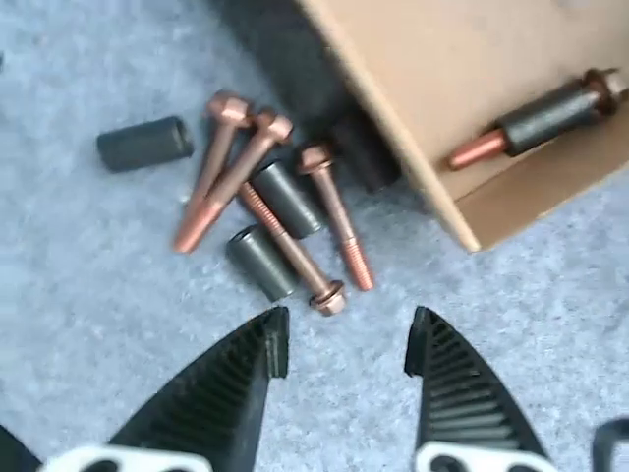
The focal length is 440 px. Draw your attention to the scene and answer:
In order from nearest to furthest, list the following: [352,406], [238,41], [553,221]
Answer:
[238,41], [553,221], [352,406]

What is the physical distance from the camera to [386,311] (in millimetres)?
222

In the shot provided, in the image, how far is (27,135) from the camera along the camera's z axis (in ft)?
0.62

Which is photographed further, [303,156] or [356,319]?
[356,319]

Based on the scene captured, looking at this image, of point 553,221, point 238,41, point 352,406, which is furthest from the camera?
point 352,406

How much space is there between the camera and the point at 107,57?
18.2cm

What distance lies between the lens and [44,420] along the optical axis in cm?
23.8

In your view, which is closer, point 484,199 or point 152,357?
point 484,199

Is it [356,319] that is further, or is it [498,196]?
[356,319]

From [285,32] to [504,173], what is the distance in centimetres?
11.0

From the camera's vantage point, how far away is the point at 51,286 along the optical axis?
8.39 inches

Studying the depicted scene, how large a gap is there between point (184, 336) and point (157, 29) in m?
0.14

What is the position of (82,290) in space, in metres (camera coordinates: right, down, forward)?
(-0.117, 0.026, 0.214)

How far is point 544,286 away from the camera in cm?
22.0

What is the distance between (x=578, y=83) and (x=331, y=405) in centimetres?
19.1

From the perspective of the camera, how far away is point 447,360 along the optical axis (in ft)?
0.33

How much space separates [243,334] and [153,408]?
0.102ft

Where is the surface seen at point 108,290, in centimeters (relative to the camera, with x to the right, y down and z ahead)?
(-10.5, 2.6, 21.5)

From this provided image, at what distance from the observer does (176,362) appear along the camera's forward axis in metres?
0.23

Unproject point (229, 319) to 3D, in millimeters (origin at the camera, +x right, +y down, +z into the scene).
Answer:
(-48, 41, 221)

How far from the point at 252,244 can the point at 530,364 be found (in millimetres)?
158

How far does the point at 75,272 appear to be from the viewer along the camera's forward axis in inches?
8.32

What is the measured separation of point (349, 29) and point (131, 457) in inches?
6.51
